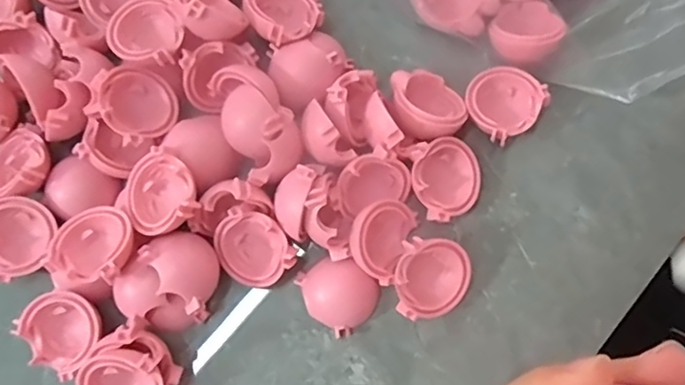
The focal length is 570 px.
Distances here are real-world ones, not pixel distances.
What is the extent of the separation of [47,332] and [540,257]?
0.19m

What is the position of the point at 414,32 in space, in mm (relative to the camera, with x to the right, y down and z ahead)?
(31, -69, 244)

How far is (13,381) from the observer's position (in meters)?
0.22

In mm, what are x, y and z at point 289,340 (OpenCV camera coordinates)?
(-21, 57, 219)

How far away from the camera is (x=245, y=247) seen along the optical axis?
223mm

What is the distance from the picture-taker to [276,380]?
217 millimetres

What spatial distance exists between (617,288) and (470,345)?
61 mm

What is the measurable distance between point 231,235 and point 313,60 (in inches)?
2.97

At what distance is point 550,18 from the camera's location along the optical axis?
232mm

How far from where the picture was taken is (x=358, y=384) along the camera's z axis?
0.705ft

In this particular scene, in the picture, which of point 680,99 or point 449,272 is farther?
point 680,99

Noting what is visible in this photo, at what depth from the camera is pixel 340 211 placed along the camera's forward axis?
0.22 m

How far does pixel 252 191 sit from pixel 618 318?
0.15 meters

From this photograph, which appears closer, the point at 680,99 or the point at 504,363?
the point at 504,363

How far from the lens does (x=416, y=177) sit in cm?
21.5

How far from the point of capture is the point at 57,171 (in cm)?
22.4

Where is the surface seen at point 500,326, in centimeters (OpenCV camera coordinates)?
(6.1, 5.1, 21.8)

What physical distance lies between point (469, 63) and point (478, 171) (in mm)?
49

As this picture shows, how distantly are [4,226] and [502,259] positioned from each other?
0.20 m

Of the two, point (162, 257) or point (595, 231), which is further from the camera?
point (595, 231)

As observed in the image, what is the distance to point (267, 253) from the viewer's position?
8.63 inches
